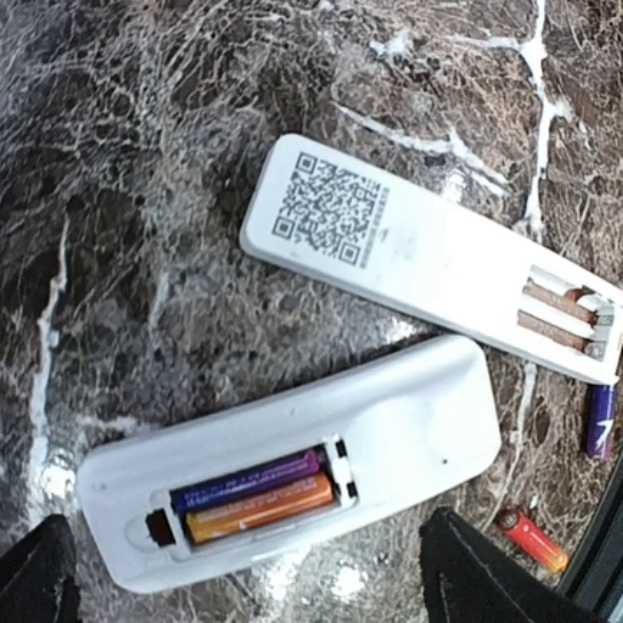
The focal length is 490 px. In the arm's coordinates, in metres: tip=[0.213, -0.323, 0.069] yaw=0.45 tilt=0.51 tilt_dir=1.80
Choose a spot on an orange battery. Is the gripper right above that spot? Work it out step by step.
Orange battery: at (306, 494)
Spot straight below the gripper: (233, 486)
Error right in the picture ≈ 0.020 m
Error up in the picture ≈ -0.004 m
Picture right, in the arm's axes = (cos(yaw), sin(yaw)) = (cos(0.45), sin(0.45)) = (0.900, 0.435)
Picture up, in the arm's axes = (-sin(yaw), cos(yaw)) = (-0.435, 0.900)
Move = error right × picture right + error up × picture up = 0.020 × (0.900, 0.435) + (-0.004) × (-0.435, 0.900) = (0.020, 0.005) m
Goal = tip + move = (0.213, -0.323) + (0.020, 0.005) = (0.233, -0.318) m
Distance to move = √(0.020² + 0.005²) = 0.021 m
Lined up (within 0.02 m)? 0.021 ≥ 0.02, so no
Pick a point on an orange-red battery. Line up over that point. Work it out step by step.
Orange-red battery: at (514, 523)
Spot straight below the gripper: (233, 486)
Error right in the picture ≈ 0.105 m
Error up in the picture ≈ -0.034 m
Picture right, in the arm's axes = (cos(yaw), sin(yaw)) = (cos(0.45), sin(0.45)) = (0.900, 0.435)
Picture up, in the arm's axes = (-sin(yaw), cos(yaw)) = (-0.435, 0.900)
Move = error right × picture right + error up × picture up = 0.105 × (0.900, 0.435) + (-0.034) × (-0.435, 0.900) = (0.109, 0.015) m
Goal = tip + move = (0.213, -0.323) + (0.109, 0.015) = (0.322, -0.308) m
Distance to move = √(0.109² + 0.015²) = 0.110 m
Lined up to begin with (within 0.02 m)? 0.110 ≥ 0.02, so no
